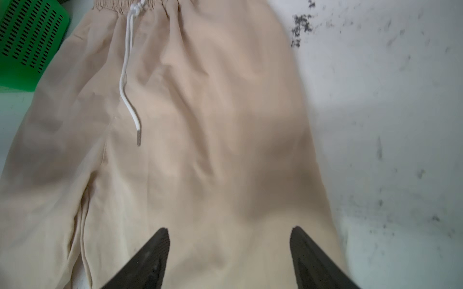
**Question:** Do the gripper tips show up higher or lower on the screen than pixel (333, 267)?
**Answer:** Higher

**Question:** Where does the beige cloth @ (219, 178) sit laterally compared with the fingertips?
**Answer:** 1 centimetre left

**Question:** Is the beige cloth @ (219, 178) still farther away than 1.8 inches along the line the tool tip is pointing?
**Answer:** Yes

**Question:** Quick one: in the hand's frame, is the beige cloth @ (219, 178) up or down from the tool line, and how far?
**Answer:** Down by 1.2 inches

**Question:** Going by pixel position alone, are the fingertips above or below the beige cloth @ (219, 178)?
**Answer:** Below

